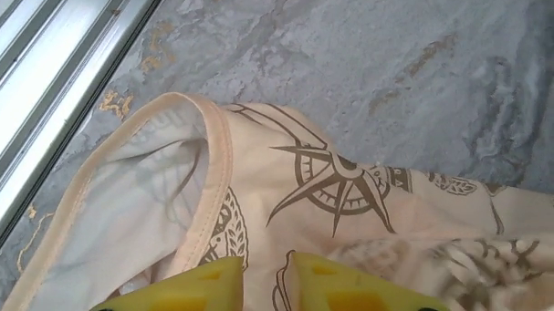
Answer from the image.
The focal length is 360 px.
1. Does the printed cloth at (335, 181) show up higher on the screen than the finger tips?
Yes.
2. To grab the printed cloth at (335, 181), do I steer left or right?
Pretty sure it's right.
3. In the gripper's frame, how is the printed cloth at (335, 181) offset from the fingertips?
You'd move 4.1 cm right, 4.1 cm down and 10.7 cm forward.
